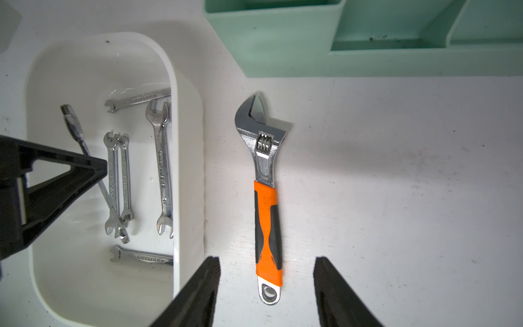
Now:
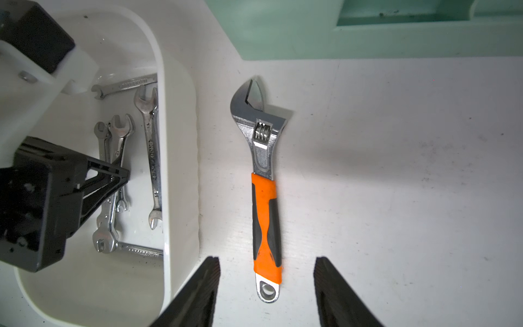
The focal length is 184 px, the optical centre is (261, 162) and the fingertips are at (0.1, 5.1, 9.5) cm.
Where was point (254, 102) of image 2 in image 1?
[256, 116]
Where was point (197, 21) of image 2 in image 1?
[205, 42]
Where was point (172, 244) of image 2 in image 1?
[181, 247]
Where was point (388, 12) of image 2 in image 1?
[377, 36]
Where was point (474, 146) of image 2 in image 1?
[458, 156]
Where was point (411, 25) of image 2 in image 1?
[396, 51]
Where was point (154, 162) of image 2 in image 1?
[163, 171]
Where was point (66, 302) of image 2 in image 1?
[78, 305]
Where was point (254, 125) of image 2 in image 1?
[257, 136]
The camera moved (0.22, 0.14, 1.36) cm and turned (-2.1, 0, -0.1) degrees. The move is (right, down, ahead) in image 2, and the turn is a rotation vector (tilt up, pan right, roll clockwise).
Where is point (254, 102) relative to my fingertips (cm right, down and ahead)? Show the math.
In image 1: (256, 116)
Lens distortion: small
Without the rotation = (256, 116) rotated by (2.1, 0, 0.1) degrees = (256, 109)
Parallax in y = 109 − 102 = 7 px, too small to triangulate
Depth by eye ≈ 17.1 cm
Right of the camera ≈ -0.6 cm
Down from the camera ≈ -5.2 cm
From the fingertips = (right, down, depth) − fingertips = (-0.6, -5.2, 17.1) − (0.1, 5.1, 9.5) = (-0.7, -10.3, 7.6) cm
Between the fingers? no
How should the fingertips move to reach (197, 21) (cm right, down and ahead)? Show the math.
In image 1: (205, 42)
Lens distortion: small
Without the rotation = (205, 42) rotated by (2.1, 0, 0.1) degrees = (204, 32)
Parallax in y = 32 − 21 = 11 px
Pixels from centre = 32 − 162 = -130 px
Depth = (focal length × move down − pixels from centre × move ahead) ÷ parallax = (184 × 0.14 − (-130) × 1.36) ÷ 11 = (25.76 − (-176.8)) ÷ 11 = 202.56 ÷ 11 = 18.4 cm
Right of the camera ≈ -6.4 cm
Down from the camera ≈ -13.2 cm
From the fingertips = (right, down, depth) − fingertips = (-6.4, -13.2, 18.4) − (0.1, 5.1, 9.5) = (-6.5, -18.3, 8.9) cm
Between the fingers? no
